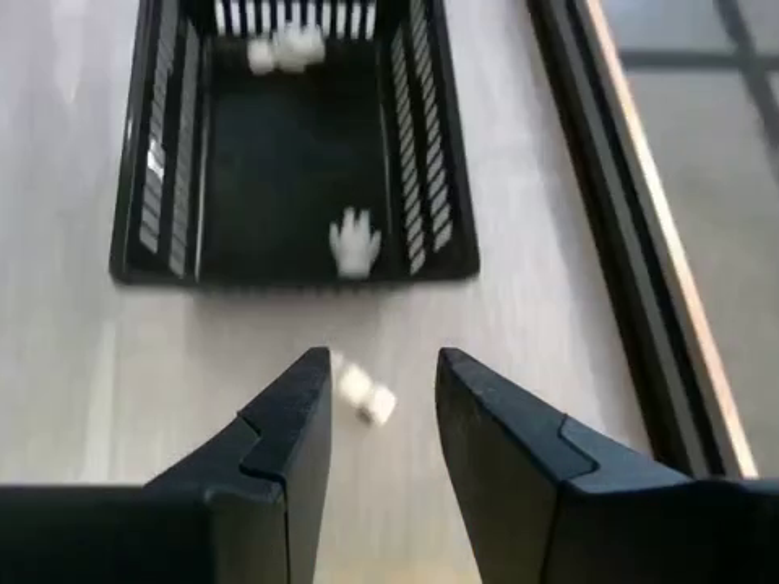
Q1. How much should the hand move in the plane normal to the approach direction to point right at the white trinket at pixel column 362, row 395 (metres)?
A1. left 0.004 m, down 0.052 m

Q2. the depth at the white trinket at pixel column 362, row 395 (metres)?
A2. 0.201 m

